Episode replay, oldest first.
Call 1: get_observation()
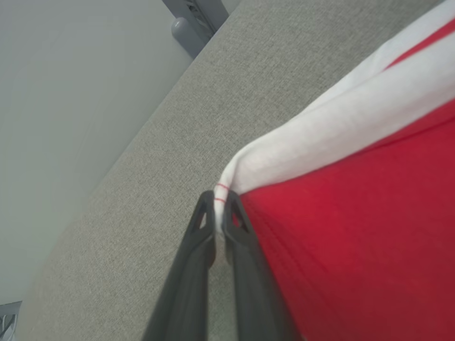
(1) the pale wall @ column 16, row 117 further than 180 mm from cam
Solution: yep
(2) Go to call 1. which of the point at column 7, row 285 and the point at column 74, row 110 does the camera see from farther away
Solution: the point at column 7, row 285
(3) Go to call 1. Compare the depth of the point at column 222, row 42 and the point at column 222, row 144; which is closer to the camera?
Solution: the point at column 222, row 144
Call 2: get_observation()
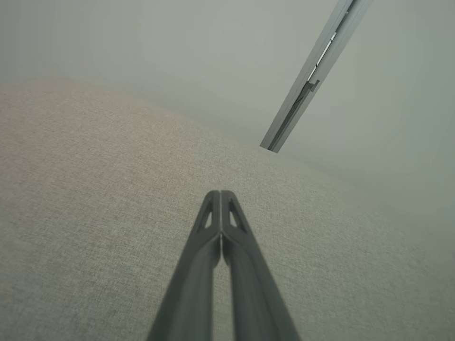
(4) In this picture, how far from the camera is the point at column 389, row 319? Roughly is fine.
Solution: 220 mm
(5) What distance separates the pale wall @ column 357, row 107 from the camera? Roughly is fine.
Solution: 695 mm
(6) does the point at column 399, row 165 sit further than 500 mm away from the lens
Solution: yep
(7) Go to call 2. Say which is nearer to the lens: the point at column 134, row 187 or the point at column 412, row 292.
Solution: the point at column 134, row 187
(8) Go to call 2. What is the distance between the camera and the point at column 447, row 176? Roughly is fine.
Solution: 759 mm
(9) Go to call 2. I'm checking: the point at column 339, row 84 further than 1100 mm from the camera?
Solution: nope
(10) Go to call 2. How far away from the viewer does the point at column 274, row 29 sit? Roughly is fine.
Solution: 612 mm
